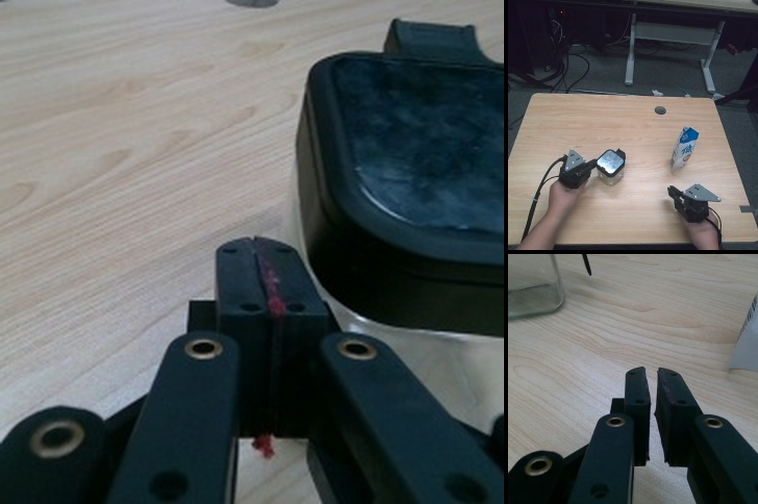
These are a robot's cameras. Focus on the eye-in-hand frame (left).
> Tell me how far it is between the point at (292, 481) and the point at (124, 133). Answer in millimetres. Leave out the unit.
184
> I'm checking: the point at (124, 133) further than 400 millimetres from the camera?
No.
> Which one is deeper in the image, the point at (13, 374) or the point at (456, 469)?
point at (13, 374)
> How much farther than the point at (331, 379) is the point at (30, 251) from the camera? Answer in millimetres. Leave out the unit.
104
> Depth check: which is nearer the camera, the point at (273, 116) or the point at (292, 481)?
point at (292, 481)
> How far is the point at (331, 379) located from the point at (13, 374)? Answer in millimetres. Leave out the unit.
113
